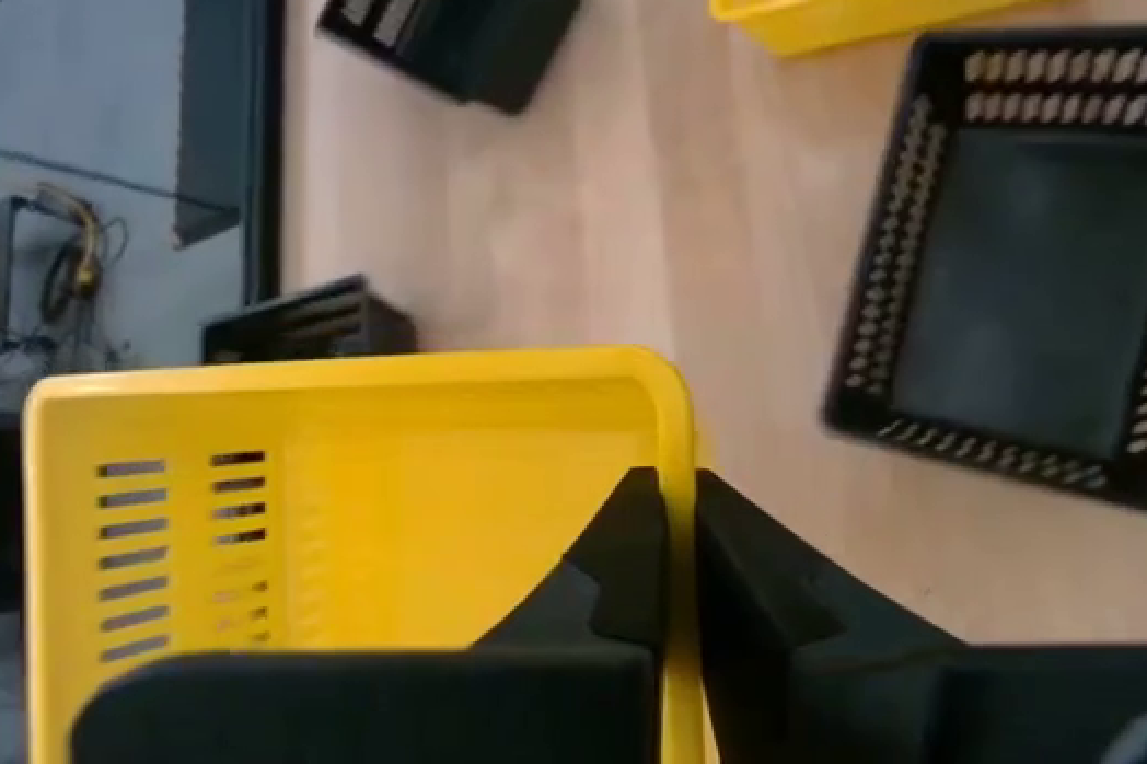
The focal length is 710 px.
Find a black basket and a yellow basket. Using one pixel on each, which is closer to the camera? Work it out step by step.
Black basket: at (1080, 149), depth ≈ 27.7 cm
Yellow basket: at (257, 493), depth ≈ 17.5 cm
Depths: 17.5 < 27.7
Answer: yellow basket
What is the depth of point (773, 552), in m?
0.073
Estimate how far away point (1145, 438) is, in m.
0.238
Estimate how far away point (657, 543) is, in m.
0.076
